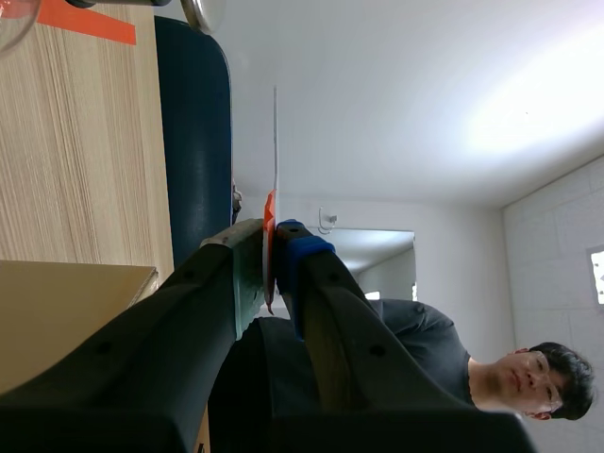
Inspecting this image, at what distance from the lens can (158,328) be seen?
2.62 inches

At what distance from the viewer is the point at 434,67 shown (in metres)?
1.40

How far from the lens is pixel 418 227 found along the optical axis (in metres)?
2.85

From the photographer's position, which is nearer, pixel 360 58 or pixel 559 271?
pixel 360 58

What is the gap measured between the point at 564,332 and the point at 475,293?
2.035 ft

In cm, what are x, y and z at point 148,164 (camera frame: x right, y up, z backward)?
(-19.7, 7.4, -45.6)

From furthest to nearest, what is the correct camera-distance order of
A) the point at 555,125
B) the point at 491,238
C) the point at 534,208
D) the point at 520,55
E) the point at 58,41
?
the point at 491,238
the point at 534,208
the point at 555,125
the point at 520,55
the point at 58,41

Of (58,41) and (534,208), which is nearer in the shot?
(58,41)

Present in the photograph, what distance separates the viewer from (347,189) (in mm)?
2646

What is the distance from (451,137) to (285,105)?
87.5cm

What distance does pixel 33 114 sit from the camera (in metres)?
0.25

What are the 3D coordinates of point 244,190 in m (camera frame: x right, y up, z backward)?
(-0.463, 0.250, -2.726)

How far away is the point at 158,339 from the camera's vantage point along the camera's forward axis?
65 mm

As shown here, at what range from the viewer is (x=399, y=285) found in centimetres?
297.8

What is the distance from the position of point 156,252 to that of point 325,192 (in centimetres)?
226.5

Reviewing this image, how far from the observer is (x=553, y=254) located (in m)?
2.33

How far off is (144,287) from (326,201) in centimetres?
271.5

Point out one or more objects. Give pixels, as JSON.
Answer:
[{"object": "person", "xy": [424, 330]}]
